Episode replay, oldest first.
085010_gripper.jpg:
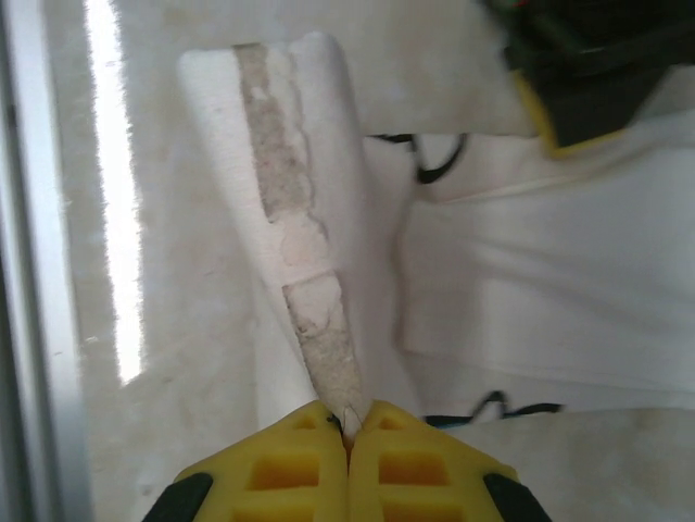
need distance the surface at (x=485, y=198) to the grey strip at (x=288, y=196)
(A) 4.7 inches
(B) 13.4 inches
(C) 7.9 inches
C

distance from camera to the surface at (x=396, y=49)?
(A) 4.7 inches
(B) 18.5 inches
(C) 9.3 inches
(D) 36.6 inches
C

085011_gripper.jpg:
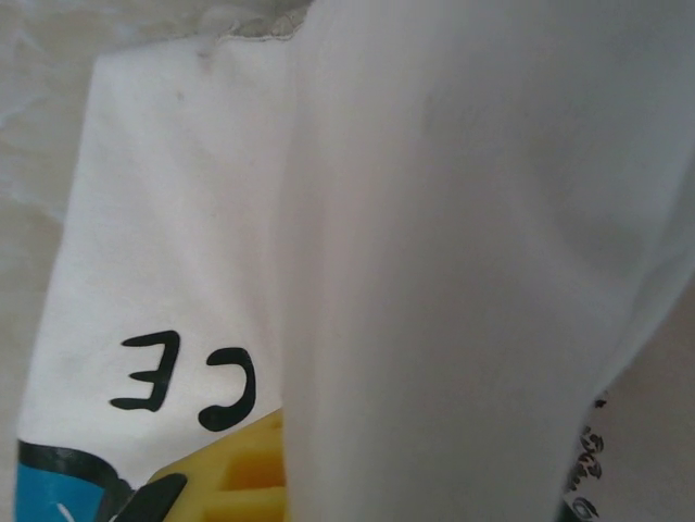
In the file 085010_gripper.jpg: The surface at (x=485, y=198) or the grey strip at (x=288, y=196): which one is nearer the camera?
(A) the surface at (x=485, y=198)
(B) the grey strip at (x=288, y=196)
B

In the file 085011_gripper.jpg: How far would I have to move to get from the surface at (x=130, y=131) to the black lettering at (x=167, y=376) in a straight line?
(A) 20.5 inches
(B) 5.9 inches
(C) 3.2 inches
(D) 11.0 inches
B

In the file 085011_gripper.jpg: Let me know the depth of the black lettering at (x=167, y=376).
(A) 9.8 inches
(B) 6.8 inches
A

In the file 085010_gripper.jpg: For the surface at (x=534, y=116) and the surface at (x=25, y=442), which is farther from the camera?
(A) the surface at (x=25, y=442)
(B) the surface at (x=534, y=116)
A

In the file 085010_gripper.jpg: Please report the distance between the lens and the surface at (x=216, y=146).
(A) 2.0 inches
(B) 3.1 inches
B

